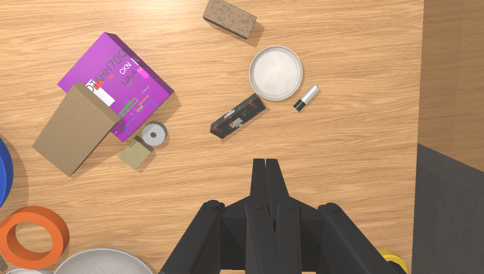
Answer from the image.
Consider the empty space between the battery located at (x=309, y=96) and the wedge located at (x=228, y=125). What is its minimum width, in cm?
5
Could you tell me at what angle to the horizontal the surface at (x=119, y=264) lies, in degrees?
1
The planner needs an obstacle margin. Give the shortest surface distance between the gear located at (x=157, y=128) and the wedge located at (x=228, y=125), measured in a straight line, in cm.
8
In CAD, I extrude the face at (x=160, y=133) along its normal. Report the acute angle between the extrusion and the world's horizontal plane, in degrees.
89
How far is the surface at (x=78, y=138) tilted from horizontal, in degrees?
24
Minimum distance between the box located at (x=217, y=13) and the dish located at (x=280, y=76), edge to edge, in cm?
3
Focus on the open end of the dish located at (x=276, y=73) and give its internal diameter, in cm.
8
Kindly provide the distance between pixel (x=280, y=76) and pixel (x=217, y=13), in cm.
14
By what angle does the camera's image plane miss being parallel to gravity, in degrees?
76
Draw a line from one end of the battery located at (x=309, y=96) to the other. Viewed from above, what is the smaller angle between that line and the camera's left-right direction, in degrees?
48
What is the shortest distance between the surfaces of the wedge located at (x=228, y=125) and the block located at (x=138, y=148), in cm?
11
